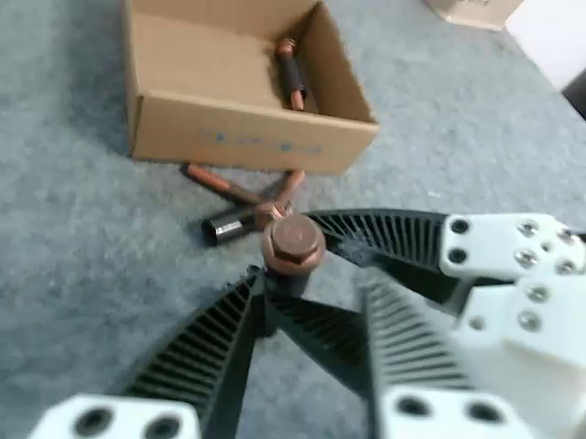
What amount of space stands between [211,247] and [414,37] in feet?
1.29

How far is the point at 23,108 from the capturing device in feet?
0.79

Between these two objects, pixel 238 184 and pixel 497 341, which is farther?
pixel 238 184

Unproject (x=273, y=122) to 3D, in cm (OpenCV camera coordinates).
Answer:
(-1.2, -5.9, 24.8)

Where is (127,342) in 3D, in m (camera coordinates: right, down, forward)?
(-0.077, 0.058, 0.194)

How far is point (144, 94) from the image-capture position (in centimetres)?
20.8

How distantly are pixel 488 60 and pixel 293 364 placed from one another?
0.49 m

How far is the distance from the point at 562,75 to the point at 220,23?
0.93m

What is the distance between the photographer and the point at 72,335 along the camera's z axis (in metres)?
0.19

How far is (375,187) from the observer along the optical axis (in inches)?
12.69

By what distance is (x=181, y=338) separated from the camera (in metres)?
0.09

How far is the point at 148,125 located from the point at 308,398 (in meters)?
0.17

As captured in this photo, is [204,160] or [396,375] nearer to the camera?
[396,375]

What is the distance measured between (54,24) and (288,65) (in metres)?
0.17

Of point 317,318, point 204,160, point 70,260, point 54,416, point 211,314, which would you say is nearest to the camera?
point 54,416

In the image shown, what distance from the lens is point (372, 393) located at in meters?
0.09

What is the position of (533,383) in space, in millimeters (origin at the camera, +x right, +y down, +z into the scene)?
(61, 42, 105)

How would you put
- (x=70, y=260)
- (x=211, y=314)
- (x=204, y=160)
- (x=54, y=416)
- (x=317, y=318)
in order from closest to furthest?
(x=54, y=416) < (x=211, y=314) < (x=317, y=318) < (x=70, y=260) < (x=204, y=160)

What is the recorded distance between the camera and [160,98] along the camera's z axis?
0.694ft

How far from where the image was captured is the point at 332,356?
0.393 feet

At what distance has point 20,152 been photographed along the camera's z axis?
0.23 m

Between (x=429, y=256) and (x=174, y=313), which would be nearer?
(x=429, y=256)

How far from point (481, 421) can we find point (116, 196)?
0.21 m
